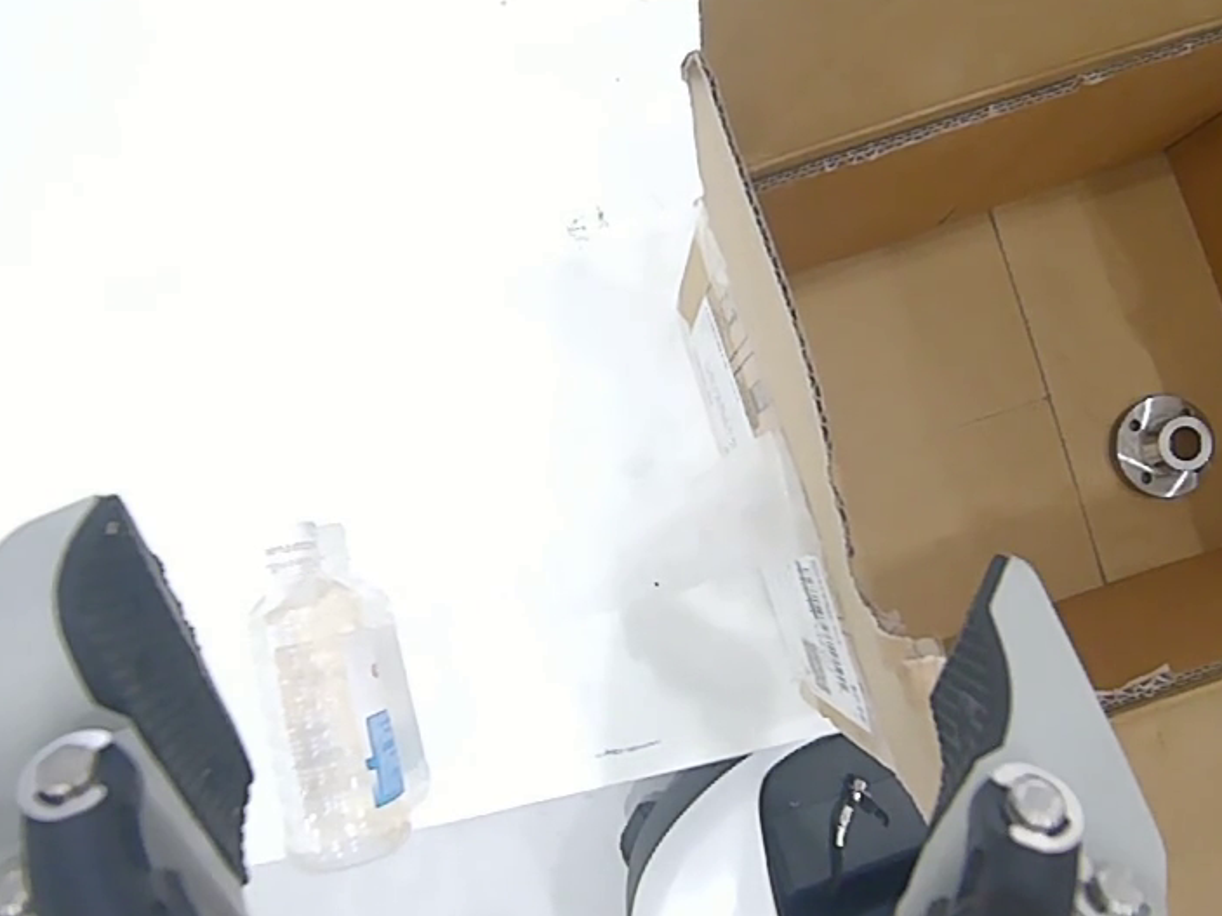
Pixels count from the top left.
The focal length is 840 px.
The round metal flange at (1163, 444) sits 43.6 cm from the camera.
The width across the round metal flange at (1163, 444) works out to 5.2 cm.
